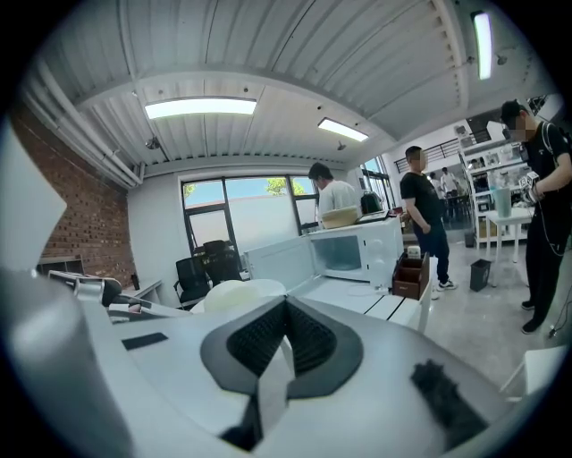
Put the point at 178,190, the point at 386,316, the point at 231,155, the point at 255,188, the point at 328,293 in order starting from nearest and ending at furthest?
1. the point at 386,316
2. the point at 328,293
3. the point at 178,190
4. the point at 231,155
5. the point at 255,188

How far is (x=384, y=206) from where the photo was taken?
4048 mm

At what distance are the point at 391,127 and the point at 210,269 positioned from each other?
4.210 meters

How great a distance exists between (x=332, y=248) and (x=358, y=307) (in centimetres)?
49.1

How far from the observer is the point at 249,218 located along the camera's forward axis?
9.923ft

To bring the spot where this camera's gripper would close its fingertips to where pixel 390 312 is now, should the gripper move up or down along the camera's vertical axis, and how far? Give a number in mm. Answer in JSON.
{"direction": "down", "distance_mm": 192}

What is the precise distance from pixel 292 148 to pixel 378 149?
2.279 m

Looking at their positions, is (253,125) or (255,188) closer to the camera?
(253,125)

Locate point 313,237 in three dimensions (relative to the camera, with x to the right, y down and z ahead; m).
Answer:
(0.133, 0.038, 0.711)

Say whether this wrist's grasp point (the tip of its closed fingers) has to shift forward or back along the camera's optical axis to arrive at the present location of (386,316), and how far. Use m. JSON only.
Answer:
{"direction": "forward", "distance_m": 0.193}

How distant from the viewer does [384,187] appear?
4.021 metres

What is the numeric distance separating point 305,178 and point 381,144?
2.279 m

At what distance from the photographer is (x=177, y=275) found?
202.6cm

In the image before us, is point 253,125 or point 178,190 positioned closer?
point 253,125

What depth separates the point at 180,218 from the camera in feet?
7.125

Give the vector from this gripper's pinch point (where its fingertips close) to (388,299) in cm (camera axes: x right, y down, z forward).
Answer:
(34.7, 18.2, 26.1)

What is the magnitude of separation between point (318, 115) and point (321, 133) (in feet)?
1.815

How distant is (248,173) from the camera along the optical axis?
2958 mm

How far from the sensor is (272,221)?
10.639 feet

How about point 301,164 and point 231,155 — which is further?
point 301,164

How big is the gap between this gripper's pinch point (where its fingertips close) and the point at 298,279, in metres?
0.598

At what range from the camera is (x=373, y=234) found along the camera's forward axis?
433mm

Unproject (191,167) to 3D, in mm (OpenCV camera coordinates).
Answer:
(-1915, -1243, 2189)

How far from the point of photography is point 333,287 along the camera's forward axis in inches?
22.40

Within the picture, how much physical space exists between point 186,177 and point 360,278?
129.82 inches

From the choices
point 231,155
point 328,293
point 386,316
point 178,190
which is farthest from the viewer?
point 231,155

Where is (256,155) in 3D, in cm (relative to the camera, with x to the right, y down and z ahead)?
(-73.5, -171.0, 278.3)
